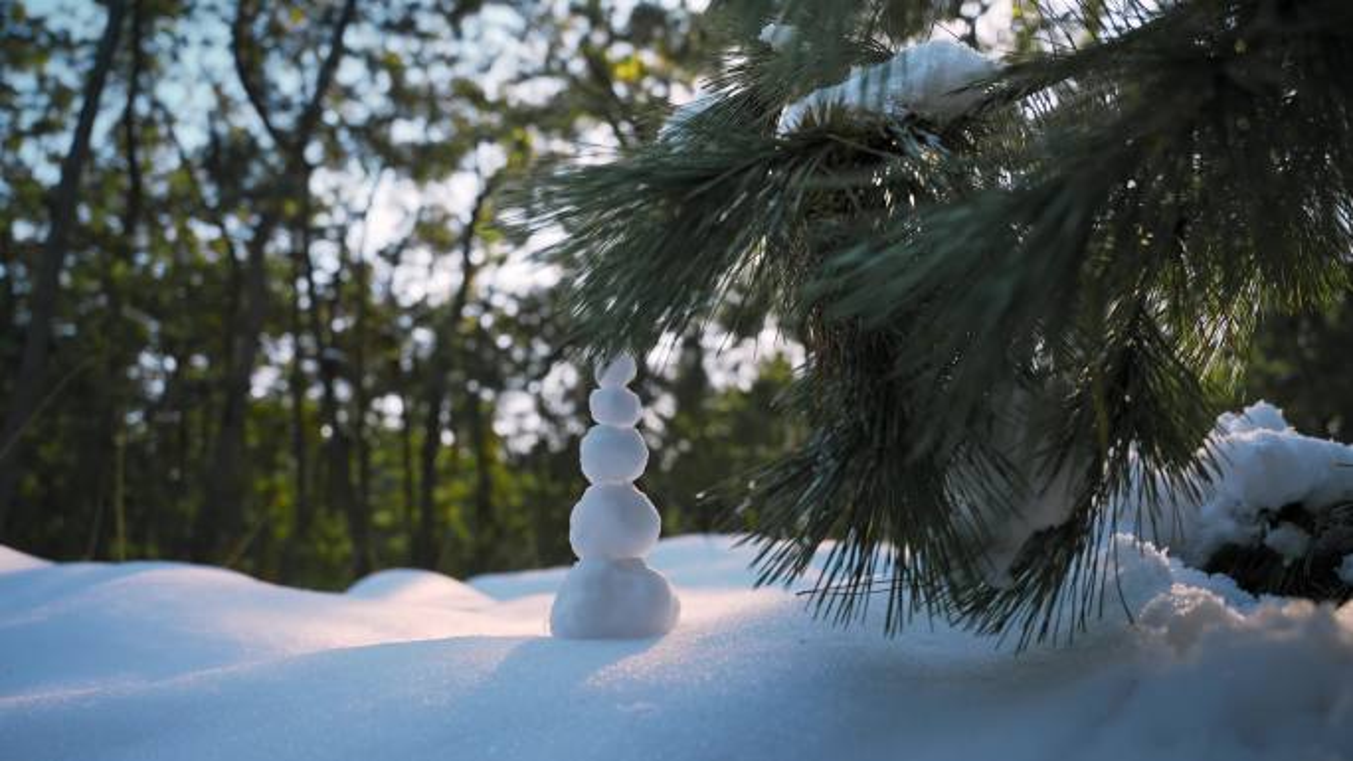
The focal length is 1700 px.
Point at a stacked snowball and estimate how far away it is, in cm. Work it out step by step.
Position in the image: (614, 526)
Edge pixels: (612, 637), (618, 358)
Apparent span = √((618 - 612)² + (637 - 358)²) = 279 px
Actual span ≈ 26.8 cm
Depth = focal length · actual span / apparent span = 1700 · 26.8 / 279 = 163.3 cm
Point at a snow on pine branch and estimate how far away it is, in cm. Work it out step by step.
Position in the image: (901, 85)
Edge pixels: (780, 115), (995, 66)
Apparent span = √((995 - 780)² + (115 - 66)²) = 221 px
Actual span ≈ 17.7 cm
Depth = focal length · actual span / apparent span = 1700 · 17.7 / 221 = 136.2 cm
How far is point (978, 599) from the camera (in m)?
1.392
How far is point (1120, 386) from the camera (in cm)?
136.6
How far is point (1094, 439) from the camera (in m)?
1.358
